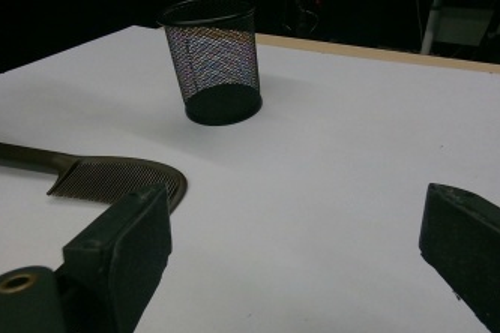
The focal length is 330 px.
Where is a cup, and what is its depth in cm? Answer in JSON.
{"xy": [207, 26], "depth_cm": 26.1}
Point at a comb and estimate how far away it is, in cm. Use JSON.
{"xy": [98, 179], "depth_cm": 26.2}
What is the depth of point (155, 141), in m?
0.310
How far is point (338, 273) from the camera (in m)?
0.190
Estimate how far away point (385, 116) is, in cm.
31.4
